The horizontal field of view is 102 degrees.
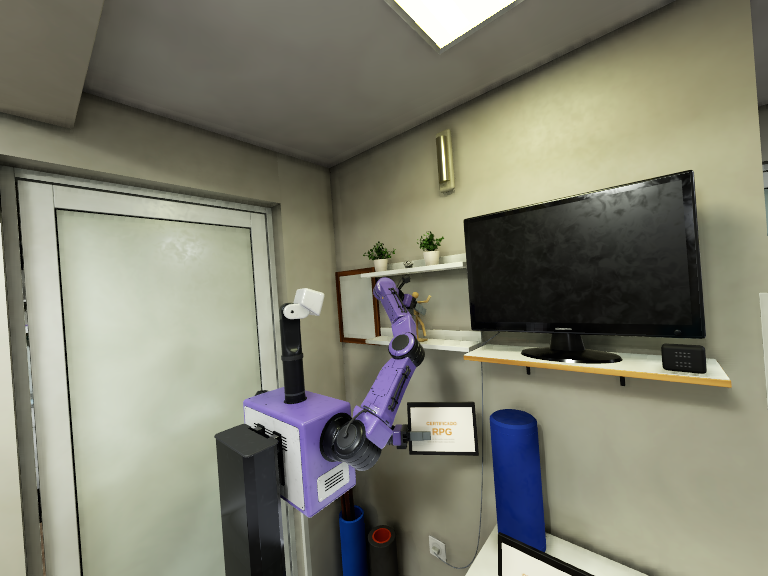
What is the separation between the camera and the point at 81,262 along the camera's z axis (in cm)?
105.9

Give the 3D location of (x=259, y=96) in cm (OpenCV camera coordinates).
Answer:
(-44.2, -68.0, 109.9)

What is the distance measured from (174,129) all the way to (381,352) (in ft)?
4.25

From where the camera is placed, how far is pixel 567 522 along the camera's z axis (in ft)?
3.47

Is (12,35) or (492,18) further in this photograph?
(492,18)

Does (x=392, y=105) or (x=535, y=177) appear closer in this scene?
(x=535, y=177)

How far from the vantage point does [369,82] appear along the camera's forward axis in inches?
42.02

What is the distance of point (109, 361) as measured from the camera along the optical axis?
3.607ft

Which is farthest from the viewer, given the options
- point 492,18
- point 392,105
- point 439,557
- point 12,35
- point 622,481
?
point 439,557

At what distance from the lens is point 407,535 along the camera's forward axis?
152.7 centimetres

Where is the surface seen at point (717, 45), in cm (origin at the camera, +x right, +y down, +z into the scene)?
(84.4, -61.4, 78.3)

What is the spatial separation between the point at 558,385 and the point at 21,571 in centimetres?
167.7

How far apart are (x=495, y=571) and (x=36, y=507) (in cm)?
141.7

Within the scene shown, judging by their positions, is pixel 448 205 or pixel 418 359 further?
pixel 448 205

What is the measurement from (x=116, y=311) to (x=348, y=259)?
1.00m

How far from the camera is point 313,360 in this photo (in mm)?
1625

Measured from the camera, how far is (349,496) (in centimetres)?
168.4

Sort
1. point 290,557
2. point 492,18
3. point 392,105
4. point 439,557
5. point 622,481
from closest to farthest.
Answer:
point 492,18 < point 622,481 < point 392,105 < point 439,557 < point 290,557

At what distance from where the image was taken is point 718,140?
2.592ft

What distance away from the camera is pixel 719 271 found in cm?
80.0

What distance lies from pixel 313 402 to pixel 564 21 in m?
1.30

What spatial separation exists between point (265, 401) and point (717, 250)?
1315mm

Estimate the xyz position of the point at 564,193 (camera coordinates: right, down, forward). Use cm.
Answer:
(59.4, -31.1, 101.8)
